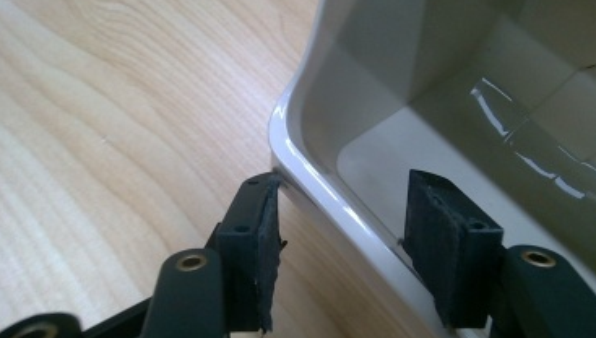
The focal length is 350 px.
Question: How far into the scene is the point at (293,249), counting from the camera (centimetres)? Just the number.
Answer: 14.9

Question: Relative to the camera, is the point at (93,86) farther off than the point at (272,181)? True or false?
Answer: true

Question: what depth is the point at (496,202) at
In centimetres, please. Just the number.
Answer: 16.0

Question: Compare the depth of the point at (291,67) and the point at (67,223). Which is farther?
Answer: point at (291,67)

